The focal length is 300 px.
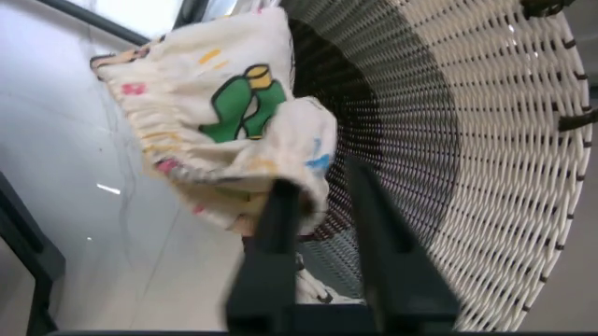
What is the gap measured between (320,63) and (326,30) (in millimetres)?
77

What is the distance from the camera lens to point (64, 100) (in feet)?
1.532

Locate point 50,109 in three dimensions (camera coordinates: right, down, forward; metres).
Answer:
(-0.381, -0.090, 0.461)

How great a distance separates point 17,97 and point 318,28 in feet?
1.575

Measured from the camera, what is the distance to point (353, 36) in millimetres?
522

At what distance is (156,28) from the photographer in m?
0.509

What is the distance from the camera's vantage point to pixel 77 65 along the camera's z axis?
470 mm

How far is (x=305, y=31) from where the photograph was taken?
0.534m

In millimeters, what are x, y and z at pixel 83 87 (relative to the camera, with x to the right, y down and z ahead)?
(-342, -130, 478)

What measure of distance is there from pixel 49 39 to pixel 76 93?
0.083 metres

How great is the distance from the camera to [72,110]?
474 millimetres

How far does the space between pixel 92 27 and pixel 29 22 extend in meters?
0.077

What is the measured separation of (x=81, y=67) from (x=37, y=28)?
7.2cm

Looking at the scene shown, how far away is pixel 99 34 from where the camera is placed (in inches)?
18.92

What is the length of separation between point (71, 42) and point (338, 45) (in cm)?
43.7

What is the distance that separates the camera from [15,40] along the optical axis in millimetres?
431

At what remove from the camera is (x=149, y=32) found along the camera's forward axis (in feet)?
1.653

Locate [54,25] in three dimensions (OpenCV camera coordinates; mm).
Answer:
(-367, -216, 451)
